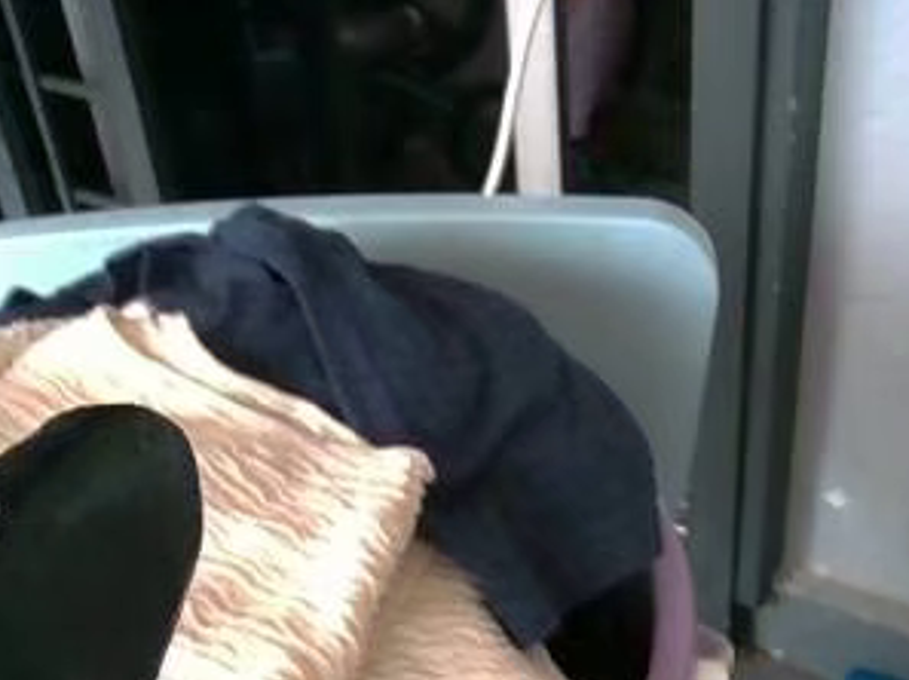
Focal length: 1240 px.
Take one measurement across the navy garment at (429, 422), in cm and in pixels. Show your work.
True size ≈ 20.4 cm
Endpoints: (132, 248), (655, 555)
Size in the image = sqrt((655 - 132)^2 + (555 - 248)^2) = 606 px
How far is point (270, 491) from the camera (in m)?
0.33
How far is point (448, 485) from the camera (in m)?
0.36
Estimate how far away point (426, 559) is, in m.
0.35
